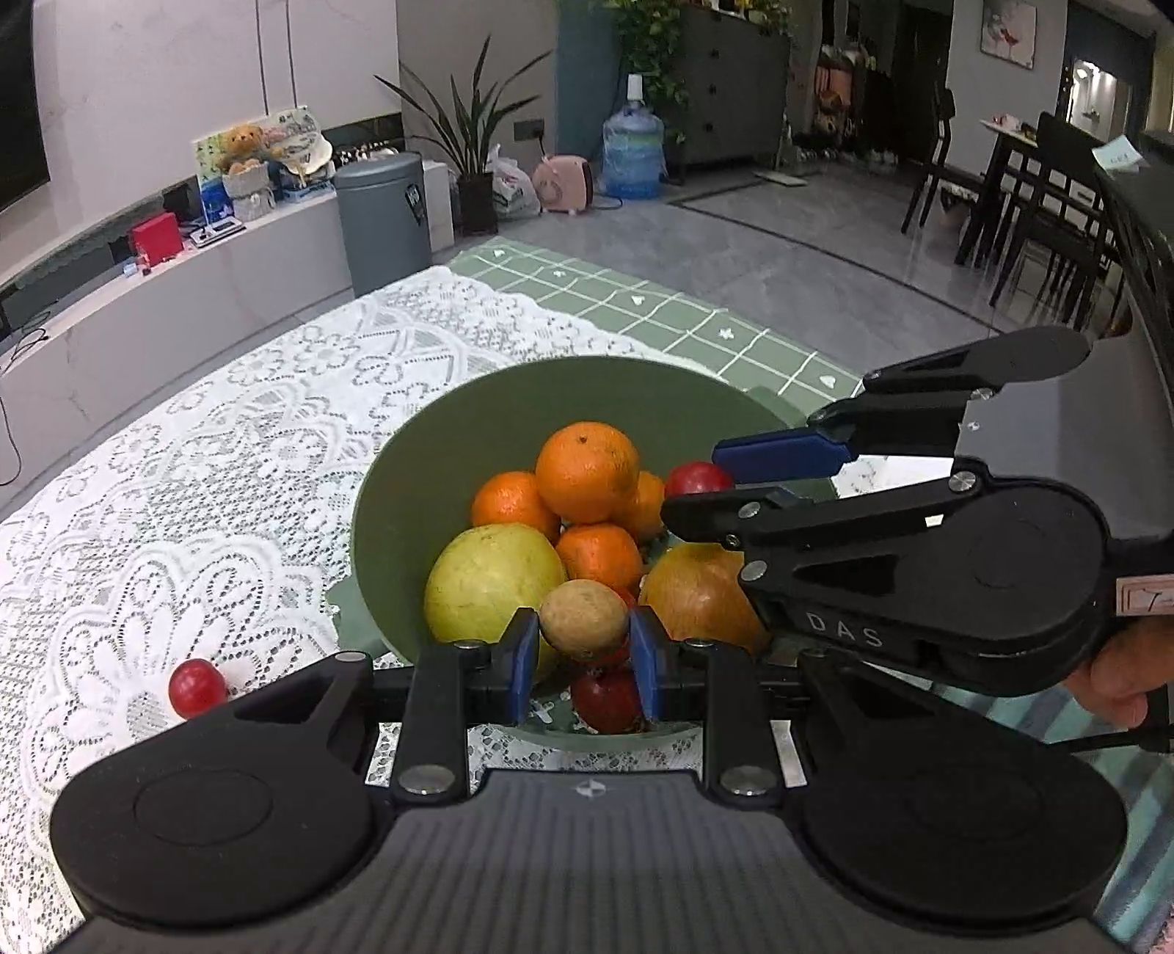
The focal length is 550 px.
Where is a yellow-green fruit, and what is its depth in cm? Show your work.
Position in the image: (499, 568)
Edges: (429, 627), (543, 535)
Span in pixels = sqrt((543 - 429)**2 + (627 - 535)**2) = 146 px
Real span ~ 6.0 cm
Depth = focal length * real span / span in pixels = 550 * 6.0 / 146 = 22.6 cm
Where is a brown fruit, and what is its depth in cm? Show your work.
Position in the image: (580, 614)
Edges: (583, 580), (583, 660)
Span in pixels = 660 - 580 = 80 px
Real span ~ 2.3 cm
Depth = focal length * real span / span in pixels = 550 * 2.3 / 80 = 15.8 cm
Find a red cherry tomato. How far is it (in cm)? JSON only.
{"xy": [197, 687], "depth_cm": 19.8}
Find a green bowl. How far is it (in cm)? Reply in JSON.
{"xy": [491, 425], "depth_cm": 27.3}
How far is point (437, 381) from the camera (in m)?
0.41
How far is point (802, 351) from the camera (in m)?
0.45
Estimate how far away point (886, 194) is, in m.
2.89
